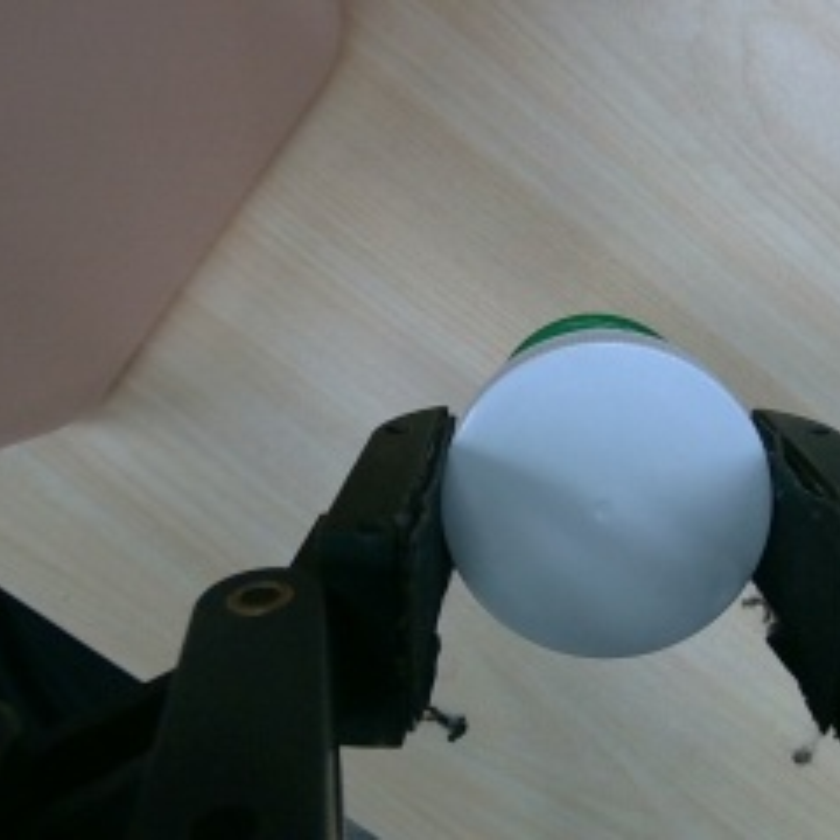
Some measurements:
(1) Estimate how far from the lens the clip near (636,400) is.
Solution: I'd need a view that shows the clip, and this one doesn't.
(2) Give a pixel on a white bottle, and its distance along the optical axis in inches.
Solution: (603,491), 3.0 in
